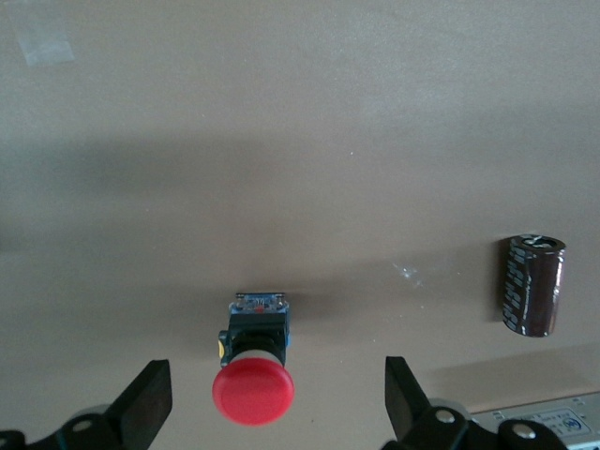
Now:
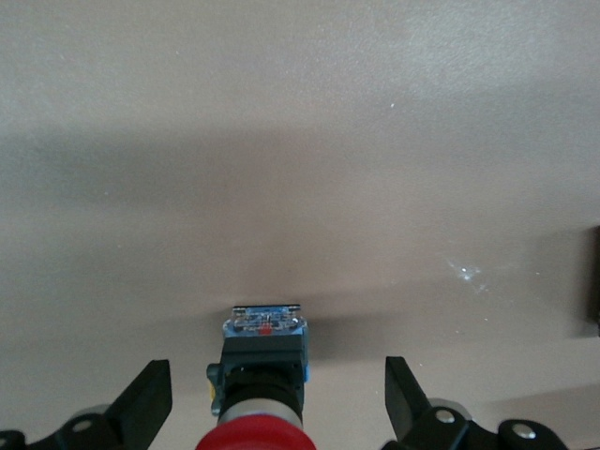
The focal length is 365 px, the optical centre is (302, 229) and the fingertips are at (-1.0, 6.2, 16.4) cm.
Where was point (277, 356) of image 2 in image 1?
[268, 326]
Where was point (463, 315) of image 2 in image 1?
[405, 303]
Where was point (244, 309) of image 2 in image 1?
[243, 296]
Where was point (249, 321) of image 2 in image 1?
[247, 303]
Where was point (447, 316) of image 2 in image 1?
[393, 304]
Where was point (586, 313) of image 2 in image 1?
[495, 304]
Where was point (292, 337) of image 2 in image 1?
[278, 315]
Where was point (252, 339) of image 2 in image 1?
[250, 315]
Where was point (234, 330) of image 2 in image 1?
[237, 309]
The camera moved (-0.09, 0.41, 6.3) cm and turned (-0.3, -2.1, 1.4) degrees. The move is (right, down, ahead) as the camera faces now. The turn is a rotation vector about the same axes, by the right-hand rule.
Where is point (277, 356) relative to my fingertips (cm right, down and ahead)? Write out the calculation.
In image 1: (268, 326)
Lens distortion: small
Corrected for the turn = (268, 326) rotated by (0.3, 2.1, -1.4) degrees = (284, 324)
Disparity in y = 324 - 356 = -32 px
Pixels from centre = 324 - 229 = 95 px
Depth = (focal length * move down - pixels from centre * move ahead) / disparity = (365 * 0.41 - 95 * 6.3) / (-32) = (149.65 - 598.5) / (-32) = -448.85 / (-32) = 14.0 cm
Right of the camera = (x - centre x) * depth / focal length = (277 - 302) * 14.0 / 365 = -1.0 cm
Down from the camera = (y - centre y) * depth / focal length = (356 - 229) * 14.0 / 365 = 4.9 cm
From the fingertips = (right, down, depth) - fingertips = (-1.0, 4.9, 14.0) - (-1.0, 6.2, 16.4) = (0.0, -1.3, -2.4) cm
Between the fingers? maybe
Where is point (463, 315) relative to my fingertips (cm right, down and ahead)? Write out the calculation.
In image 1: (405, 303)
Lens distortion: small
Corrected for the turn = (405, 303) rotated by (0.3, 2.1, -1.4) degrees = (421, 299)
Disparity in x = 421 - 463 = -42 px
Pixels from centre = 421 - 302 = 119 px
Depth = (focal length * move right - pixels from centre * move ahead) / disparity = (365 * (-0.09) - 119 * 6.3) / (-42) = (-32.85 - 749.7) / (-42) = -782.55 / (-42) = 18.6 cm
Right of the camera = (x - centre x) * depth / focal length = (463 - 302) * 18.6 / 365 = 8.2 cm
Down from the camera = (y - centre y) * depth / focal length = (315 - 229) * 18.6 / 365 = 4.4 cm
From the fingertips = (right, down, depth) - fingertips = (8.2, 4.4, 18.6) - (-1.0, 6.2, 16.4) = (9.2, -1.8, 2.2) cm
Between the fingers? no
